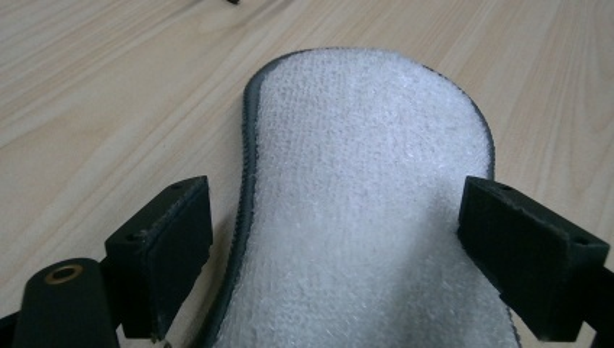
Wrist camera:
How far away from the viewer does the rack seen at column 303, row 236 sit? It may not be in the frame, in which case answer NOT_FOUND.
NOT_FOUND
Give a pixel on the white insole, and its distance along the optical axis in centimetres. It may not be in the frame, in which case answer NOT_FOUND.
column 369, row 189, 9.9 centimetres
